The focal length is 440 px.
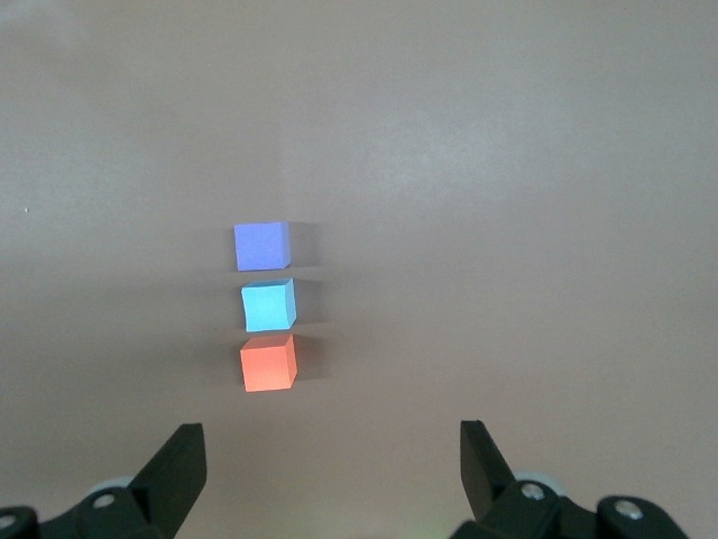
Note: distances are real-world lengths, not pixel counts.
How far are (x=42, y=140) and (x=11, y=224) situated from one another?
12.9 cm

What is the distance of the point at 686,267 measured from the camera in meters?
0.627

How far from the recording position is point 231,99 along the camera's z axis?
0.595 metres

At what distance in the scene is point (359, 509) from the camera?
69.0cm

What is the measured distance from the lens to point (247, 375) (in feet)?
1.930

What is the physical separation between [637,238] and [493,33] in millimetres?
354

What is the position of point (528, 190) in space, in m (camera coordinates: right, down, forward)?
(0.236, -0.114, 0.612)

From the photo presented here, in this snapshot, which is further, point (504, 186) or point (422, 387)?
point (422, 387)

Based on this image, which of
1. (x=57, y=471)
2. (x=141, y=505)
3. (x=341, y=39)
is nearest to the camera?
(x=141, y=505)

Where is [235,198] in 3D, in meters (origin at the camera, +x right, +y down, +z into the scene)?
(-0.180, -0.104, 0.616)

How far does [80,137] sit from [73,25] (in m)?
0.146

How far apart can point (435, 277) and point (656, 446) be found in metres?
0.442

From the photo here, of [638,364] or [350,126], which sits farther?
[638,364]

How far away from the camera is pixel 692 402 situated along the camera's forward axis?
659 millimetres

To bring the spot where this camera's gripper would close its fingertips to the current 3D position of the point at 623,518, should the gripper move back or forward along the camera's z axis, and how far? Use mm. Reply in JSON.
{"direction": "back", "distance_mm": 71}

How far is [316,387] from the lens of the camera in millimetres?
659

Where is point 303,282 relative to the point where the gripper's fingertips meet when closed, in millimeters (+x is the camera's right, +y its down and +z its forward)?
(-74, -44, 471)

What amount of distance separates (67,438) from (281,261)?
46.1 centimetres

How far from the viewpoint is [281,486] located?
685 mm

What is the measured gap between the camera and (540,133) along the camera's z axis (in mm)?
600

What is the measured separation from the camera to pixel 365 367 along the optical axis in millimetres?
654

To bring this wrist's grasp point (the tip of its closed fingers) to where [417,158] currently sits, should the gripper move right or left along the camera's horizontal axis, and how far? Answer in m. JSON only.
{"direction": "right", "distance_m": 0.089}

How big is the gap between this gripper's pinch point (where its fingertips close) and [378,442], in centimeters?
55.1

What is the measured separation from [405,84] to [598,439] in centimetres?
60.7

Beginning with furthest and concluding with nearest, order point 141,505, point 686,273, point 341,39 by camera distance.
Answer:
point 686,273 > point 341,39 > point 141,505

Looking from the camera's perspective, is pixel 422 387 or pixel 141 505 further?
pixel 422 387

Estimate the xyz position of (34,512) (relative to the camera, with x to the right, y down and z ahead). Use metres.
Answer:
(-0.079, 0.058, 0.103)
